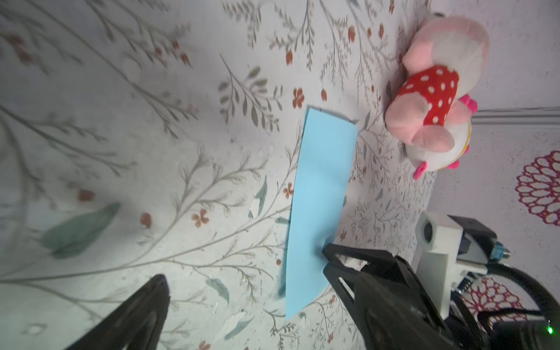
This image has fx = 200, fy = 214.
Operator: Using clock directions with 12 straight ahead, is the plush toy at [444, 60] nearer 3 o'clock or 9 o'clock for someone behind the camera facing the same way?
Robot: 3 o'clock
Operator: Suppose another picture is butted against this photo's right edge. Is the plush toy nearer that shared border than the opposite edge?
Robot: yes
